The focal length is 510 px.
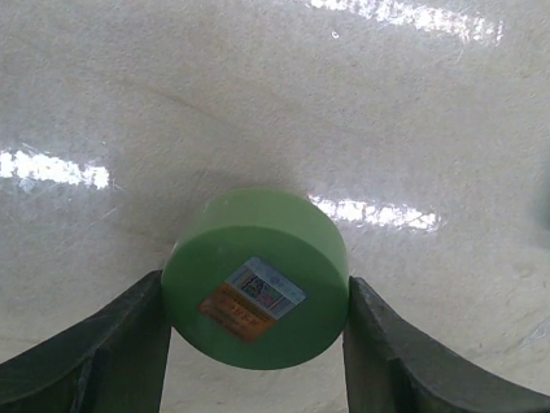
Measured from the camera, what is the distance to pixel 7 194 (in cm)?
15.4

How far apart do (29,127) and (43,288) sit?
2.06 inches

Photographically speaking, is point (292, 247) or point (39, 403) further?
point (292, 247)

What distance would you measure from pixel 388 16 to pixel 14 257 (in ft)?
0.455

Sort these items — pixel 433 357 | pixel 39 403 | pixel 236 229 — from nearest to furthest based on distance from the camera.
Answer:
1. pixel 39 403
2. pixel 433 357
3. pixel 236 229

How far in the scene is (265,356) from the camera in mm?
139

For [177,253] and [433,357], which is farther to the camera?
[177,253]

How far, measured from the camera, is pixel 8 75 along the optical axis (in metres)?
0.144

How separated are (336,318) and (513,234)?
3.54 inches

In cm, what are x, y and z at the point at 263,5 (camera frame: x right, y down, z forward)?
(-0.3, -5.9, 14.8)

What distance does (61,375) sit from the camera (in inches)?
3.05

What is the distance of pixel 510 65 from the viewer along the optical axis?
0.164 meters

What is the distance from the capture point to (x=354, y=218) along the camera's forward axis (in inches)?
6.80

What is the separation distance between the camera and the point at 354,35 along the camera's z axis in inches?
6.07

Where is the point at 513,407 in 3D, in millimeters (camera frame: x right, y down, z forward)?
(29, 25, 61)

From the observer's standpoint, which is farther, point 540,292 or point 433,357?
point 540,292

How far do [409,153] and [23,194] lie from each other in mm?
123

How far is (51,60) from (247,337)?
9.5 cm

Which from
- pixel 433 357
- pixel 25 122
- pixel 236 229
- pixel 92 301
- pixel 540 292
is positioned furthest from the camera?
pixel 540 292

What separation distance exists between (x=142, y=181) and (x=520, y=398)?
0.123m

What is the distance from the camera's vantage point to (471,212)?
17.9 centimetres

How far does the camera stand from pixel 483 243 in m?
0.183

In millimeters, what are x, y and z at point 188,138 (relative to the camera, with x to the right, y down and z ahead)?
(-27, -21, 157)
